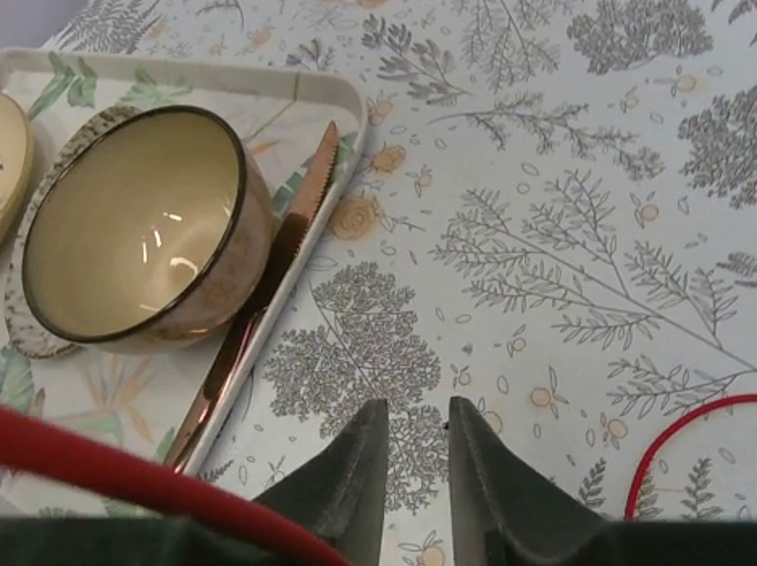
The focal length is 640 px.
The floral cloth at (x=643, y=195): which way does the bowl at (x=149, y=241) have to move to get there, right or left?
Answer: right
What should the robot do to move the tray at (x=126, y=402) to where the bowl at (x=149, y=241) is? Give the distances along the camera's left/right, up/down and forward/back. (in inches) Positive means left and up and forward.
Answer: (-0.4, +3.5, +0.3)
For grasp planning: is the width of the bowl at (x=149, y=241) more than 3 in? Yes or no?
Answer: Yes.
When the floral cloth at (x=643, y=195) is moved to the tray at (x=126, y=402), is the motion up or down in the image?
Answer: down
